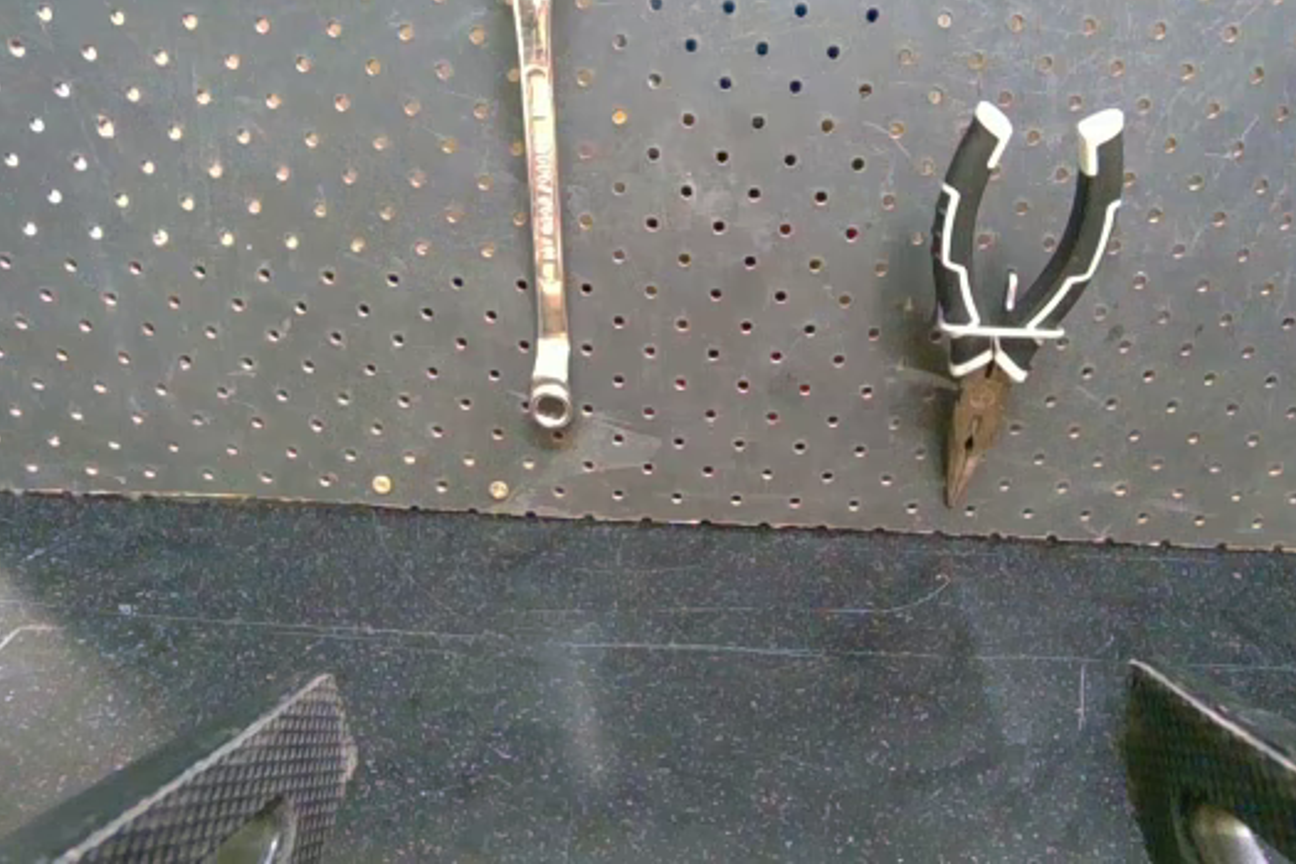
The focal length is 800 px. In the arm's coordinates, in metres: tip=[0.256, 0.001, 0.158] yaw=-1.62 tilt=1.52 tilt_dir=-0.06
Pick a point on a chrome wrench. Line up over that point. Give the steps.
Chrome wrench: at (551, 297)
Spot straight below the gripper: below the image
Error right in the image ≈ -0.077 m
Error up in the image ≈ 0.231 m
Image right, in the arm's axes = (cos(yaw), sin(yaw)) = (cos(-1.62), sin(-1.62)) = (-0.049, -0.999)
Image up, in the arm's axes = (-sin(yaw), cos(yaw)) = (0.999, -0.049)
Move = error right × image right + error up × image up = -0.077 × (-0.049, -0.999) + 0.231 × (0.999, -0.049) = (0.235, 0.066) m
Target = tip + move = (0.256, 0.001) + (0.235, 0.066) = (0.491, 0.067) m
Length of the move = √(0.235² + 0.066²) = 0.244 m
Lined up before moving (within 0.02 m)? 0.244 ≥ 0.02, so no
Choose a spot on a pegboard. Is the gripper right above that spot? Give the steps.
Pegboard: at (240, 299)
Spot straight below the gripper: below the image
Error right in the image ≈ -0.207 m
Error up in the image ≈ 0.229 m
Image right, in the arm's axes = (cos(yaw), sin(yaw)) = (cos(-1.62), sin(-1.62)) = (-0.049, -0.999)
Image up, in the arm's axes = (-sin(yaw), cos(yaw)) = (0.999, -0.049)
Move = error right × image right + error up × image up = -0.207 × (-0.049, -0.999) + 0.229 × (0.999, -0.049) = (0.239, 0.196) m
Target = tip + move = (0.256, 0.001) + (0.239, 0.196) = (0.495, 0.197) m
Length of the move = √(0.239² + 0.196²) = 0.309 m
Lined up (within 0.02 m)? 0.309 ≥ 0.02, so no
